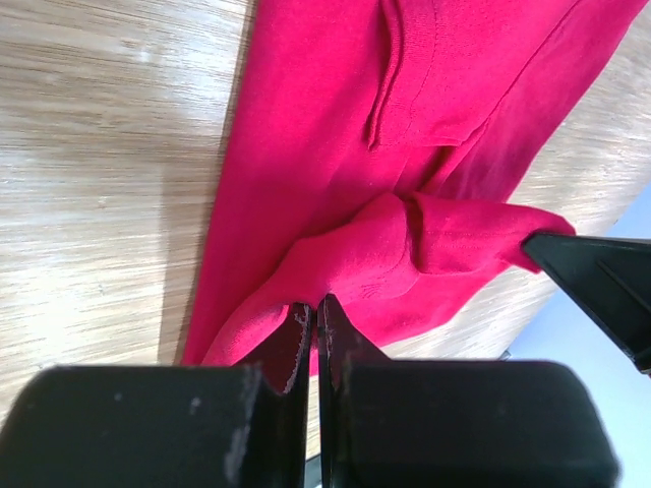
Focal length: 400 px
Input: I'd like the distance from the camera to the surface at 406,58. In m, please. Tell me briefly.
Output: In camera coordinates, the surface at 406,58 has a depth of 0.150 m.
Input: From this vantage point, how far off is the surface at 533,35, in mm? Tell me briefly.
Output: In this image, the depth of the surface at 533,35 is roughly 183 mm.
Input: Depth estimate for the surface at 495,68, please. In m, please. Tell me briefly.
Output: The camera is separated from the surface at 495,68 by 0.183 m.
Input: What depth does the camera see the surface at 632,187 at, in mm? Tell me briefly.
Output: The surface at 632,187 lies at roughly 478 mm from the camera.
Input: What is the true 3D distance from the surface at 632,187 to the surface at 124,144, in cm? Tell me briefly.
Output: The Euclidean distance from the surface at 632,187 to the surface at 124,144 measures 56.0 cm.
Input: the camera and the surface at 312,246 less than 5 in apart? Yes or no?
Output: No.
